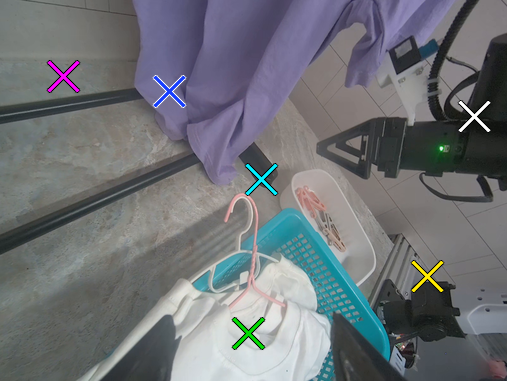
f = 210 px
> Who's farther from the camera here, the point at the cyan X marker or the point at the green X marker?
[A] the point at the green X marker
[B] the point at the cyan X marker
[B]
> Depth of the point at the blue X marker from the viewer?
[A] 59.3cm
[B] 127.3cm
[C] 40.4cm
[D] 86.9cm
[C]
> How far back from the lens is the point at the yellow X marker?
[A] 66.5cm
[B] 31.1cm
[A]
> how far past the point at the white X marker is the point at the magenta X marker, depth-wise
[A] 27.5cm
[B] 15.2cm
[B]
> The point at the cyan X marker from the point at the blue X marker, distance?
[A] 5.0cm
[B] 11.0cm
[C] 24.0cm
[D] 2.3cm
[C]
